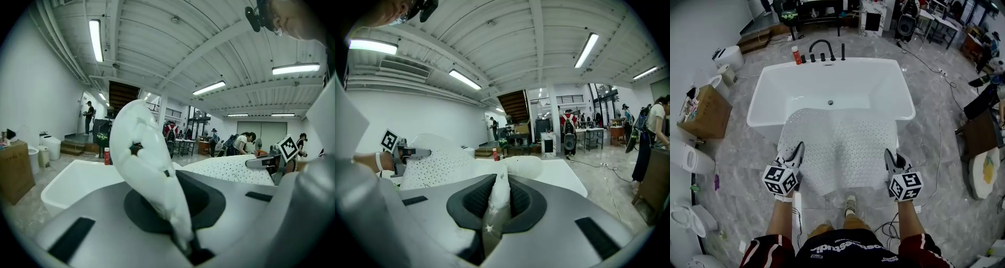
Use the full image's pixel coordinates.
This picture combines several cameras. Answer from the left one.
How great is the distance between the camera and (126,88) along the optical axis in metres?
3.062

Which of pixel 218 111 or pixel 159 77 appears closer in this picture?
pixel 159 77

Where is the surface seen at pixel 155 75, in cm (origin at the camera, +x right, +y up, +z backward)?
(-41.5, 198.3, -242.0)

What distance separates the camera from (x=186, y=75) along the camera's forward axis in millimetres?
2199

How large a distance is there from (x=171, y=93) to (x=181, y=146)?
2.455 metres

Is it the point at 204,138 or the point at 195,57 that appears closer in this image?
the point at 195,57

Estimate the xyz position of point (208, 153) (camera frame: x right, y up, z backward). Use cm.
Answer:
(254.6, -120.8, -470.0)

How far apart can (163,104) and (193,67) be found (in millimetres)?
1829

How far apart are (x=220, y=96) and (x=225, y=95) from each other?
280 millimetres

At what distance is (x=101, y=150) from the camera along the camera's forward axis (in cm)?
226.8

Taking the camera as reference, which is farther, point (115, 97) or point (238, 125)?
point (238, 125)

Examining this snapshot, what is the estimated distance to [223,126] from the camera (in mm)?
4804

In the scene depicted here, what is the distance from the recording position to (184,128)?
490.5cm

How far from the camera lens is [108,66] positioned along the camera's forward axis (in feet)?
6.171

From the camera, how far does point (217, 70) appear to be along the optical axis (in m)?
1.661

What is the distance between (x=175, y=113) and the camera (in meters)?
4.758

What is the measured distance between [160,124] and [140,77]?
1.963m

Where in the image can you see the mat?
(146, 167)
